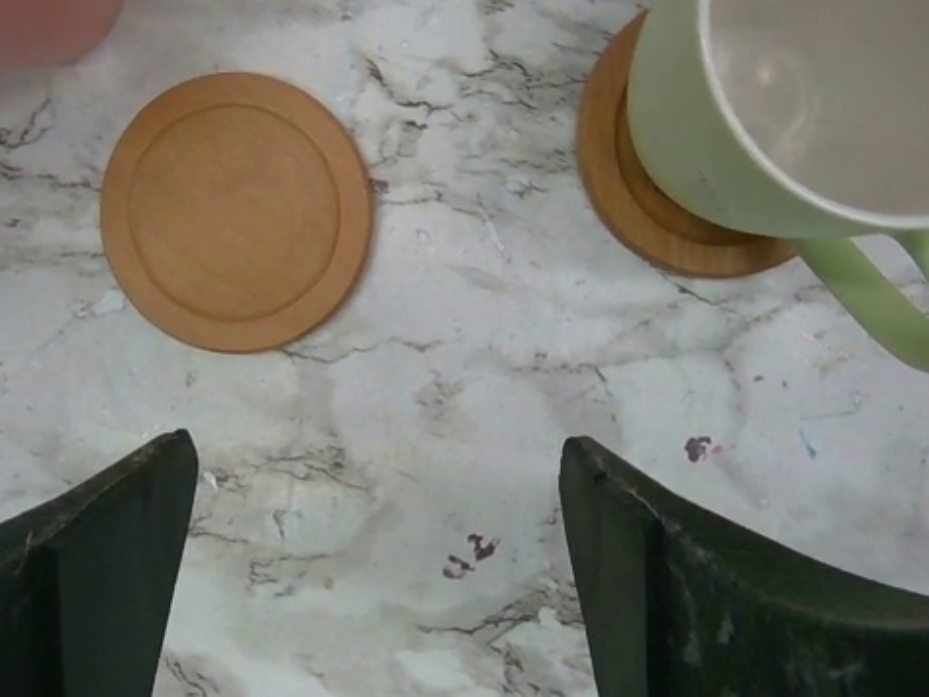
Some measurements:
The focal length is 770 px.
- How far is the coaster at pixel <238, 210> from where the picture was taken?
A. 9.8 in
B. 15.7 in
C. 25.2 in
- A
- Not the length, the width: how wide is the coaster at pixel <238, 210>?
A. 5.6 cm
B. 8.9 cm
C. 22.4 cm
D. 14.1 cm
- B
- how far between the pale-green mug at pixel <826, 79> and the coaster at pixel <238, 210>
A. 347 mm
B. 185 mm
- B
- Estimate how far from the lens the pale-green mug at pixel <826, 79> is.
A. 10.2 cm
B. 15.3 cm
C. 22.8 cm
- C
